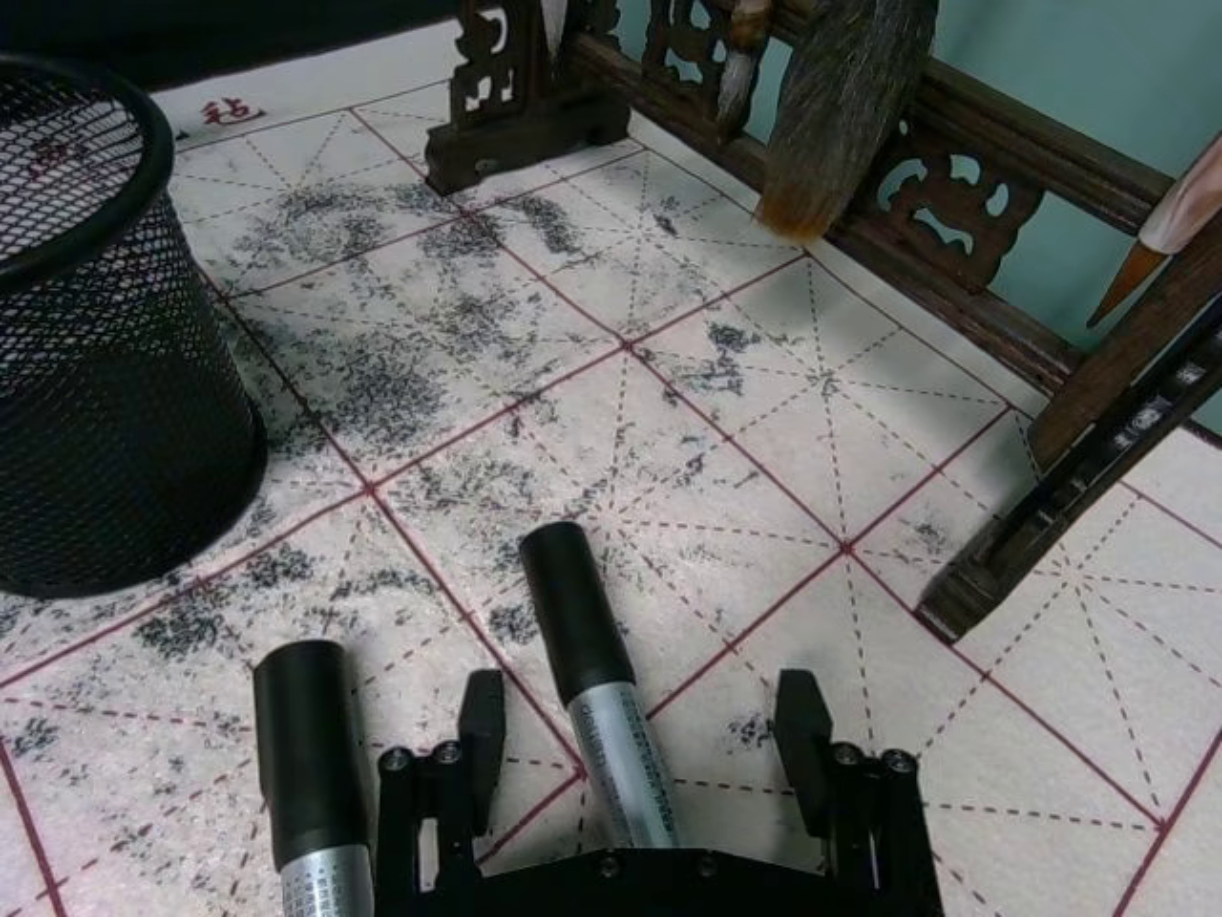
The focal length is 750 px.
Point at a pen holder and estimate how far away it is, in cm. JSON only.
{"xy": [94, 346], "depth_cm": 15.0}
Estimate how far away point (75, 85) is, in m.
0.17
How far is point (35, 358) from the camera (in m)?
0.14
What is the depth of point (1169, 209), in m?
0.15
